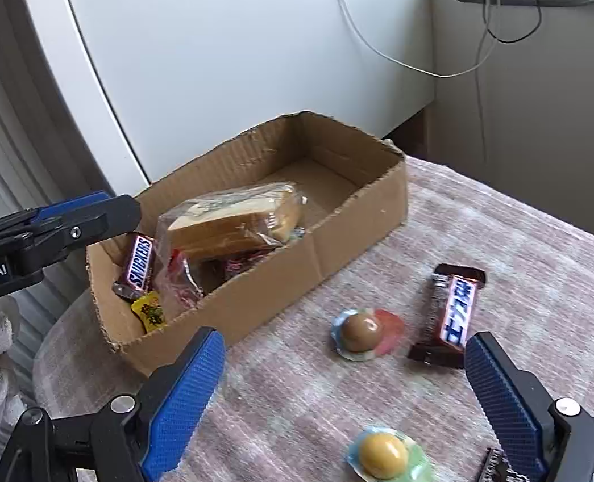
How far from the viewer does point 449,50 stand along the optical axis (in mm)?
590

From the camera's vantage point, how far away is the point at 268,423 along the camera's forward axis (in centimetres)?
20.2

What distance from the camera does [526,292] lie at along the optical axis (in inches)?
8.54

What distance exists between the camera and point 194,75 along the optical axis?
35.0 cm

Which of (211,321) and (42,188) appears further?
(42,188)

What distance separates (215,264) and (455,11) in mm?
634

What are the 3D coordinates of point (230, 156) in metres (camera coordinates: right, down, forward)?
(-0.071, -0.087, 0.356)

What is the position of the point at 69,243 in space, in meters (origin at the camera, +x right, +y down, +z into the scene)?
(-0.107, 0.001, 0.139)

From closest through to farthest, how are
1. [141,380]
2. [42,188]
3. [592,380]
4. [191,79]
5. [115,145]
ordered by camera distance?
[592,380] < [141,380] < [115,145] < [191,79] < [42,188]

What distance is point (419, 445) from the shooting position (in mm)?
171

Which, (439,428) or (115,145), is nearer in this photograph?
(439,428)

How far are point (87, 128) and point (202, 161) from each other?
127 millimetres

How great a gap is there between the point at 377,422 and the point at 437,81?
0.71 meters

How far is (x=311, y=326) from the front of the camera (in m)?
0.25

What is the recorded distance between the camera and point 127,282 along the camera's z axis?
28.2 cm

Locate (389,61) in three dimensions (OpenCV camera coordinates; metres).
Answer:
(0.157, -0.324, 0.552)

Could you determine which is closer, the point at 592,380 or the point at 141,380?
the point at 592,380

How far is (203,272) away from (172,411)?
214 mm

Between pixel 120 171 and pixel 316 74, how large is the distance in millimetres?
300

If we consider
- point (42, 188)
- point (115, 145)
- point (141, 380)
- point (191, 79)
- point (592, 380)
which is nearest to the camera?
point (592, 380)

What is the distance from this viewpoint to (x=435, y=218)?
11.44 inches

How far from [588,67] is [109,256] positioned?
745 mm

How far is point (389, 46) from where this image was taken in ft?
1.75
